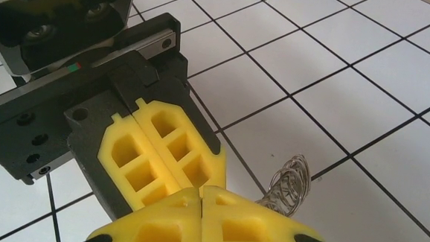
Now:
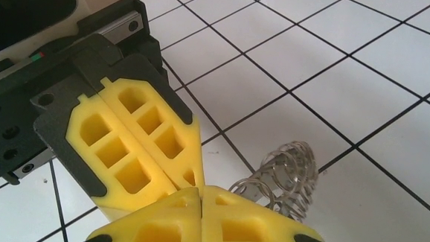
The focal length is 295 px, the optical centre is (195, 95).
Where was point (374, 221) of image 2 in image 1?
[364, 230]
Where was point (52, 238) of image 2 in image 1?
[41, 222]
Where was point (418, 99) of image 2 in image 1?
[413, 115]
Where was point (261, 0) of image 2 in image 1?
[267, 0]
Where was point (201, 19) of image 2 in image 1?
[206, 13]
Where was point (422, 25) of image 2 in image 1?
[422, 43]
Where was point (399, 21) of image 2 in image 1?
[400, 37]
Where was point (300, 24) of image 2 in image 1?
[304, 29]
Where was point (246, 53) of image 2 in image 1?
[249, 52]
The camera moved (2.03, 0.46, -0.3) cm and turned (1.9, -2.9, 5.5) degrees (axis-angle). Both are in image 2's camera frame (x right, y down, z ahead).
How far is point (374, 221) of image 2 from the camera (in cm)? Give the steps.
In image 1: (364, 230)
Lens distortion: small
With the camera's turn undone = (364, 230) rotated by (-1.9, 2.9, -5.5) degrees = (401, 228)
Shift in x = 401 − 374 = 27 px
Pixels from centre = 401 − 195 = 206 px
Depth = (focal length × move right − pixels from centre × move ahead) / shift = (295 × 2.03 − 206 × (-0.3)) / 27 = (598.85 − (-61.8)) / 27 = 660.65 / 27 = 24.5 cm
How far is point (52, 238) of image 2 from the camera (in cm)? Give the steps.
In image 1: (41, 222)
Lens distortion: small
With the camera's turn undone = (41, 222) rotated by (-1.9, 2.9, -5.5) degrees = (70, 244)
Shift in x = 70 − 52 = 18 px
Pixels from centre = 70 − 195 = -125 px
Depth = (focal length × move right − pixels from centre × move ahead) / shift = (295 × 2.03 − (-125) × (-0.3)) / 18 = (598.85 − 37.5) / 18 = 561.35 / 18 = 31.2 cm
